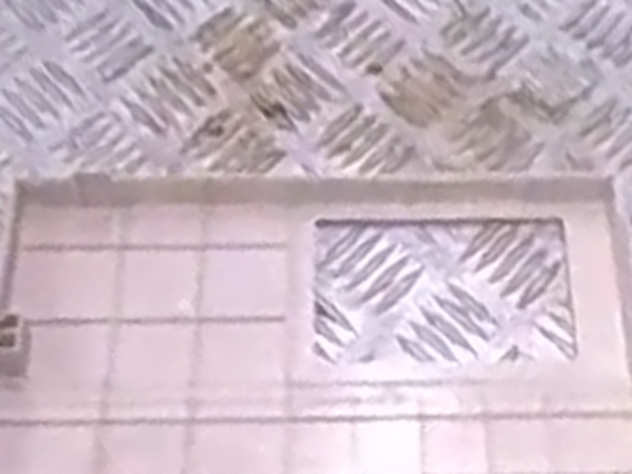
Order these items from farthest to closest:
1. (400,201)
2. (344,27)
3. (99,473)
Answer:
(344,27) > (400,201) > (99,473)

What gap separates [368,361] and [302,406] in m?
0.035

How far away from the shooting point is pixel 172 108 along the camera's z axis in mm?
634

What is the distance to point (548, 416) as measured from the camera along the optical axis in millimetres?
538

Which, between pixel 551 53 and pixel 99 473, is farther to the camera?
pixel 551 53

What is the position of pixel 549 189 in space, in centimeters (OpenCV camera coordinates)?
(10.3, -2.1, 59.2)

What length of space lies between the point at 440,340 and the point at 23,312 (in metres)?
0.172

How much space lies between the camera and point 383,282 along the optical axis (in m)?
0.579

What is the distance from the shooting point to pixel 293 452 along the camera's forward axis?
53.5cm

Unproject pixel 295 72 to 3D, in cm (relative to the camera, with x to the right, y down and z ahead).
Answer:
(-1.0, -7.8, 64.2)

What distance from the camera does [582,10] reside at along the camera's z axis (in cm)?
65.2

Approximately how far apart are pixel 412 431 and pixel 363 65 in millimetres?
189

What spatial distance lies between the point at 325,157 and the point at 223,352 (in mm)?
105

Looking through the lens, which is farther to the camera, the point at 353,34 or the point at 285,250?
the point at 353,34

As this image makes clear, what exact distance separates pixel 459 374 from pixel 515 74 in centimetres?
15.7

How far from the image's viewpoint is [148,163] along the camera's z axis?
0.606m

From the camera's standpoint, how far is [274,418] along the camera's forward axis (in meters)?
0.542

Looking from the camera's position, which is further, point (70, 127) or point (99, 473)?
point (70, 127)

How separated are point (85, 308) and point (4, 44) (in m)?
0.163

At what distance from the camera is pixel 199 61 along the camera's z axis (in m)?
0.641

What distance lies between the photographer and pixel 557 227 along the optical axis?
1.921 feet

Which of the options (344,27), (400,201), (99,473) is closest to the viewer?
(99,473)

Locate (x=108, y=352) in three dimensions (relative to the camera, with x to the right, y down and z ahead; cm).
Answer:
(-8.4, 4.6, 56.4)
